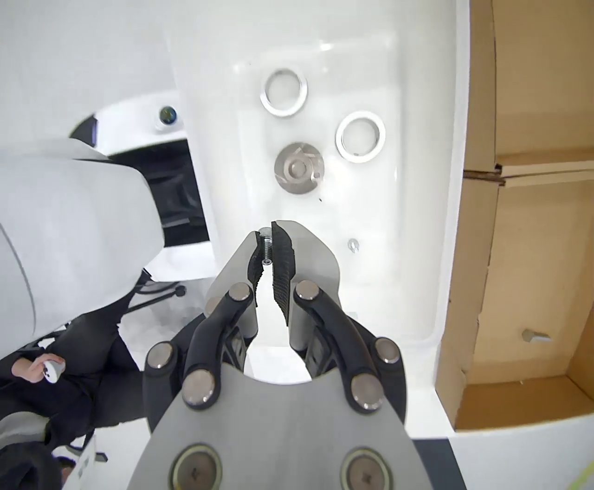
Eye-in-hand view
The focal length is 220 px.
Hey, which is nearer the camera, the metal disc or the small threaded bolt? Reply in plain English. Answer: Of the two, the metal disc and the small threaded bolt, the one nearest the camera is the small threaded bolt.
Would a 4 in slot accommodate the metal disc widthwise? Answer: yep
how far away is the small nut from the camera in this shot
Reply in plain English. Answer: The distance from the camera to the small nut comes out to 10.6 in.
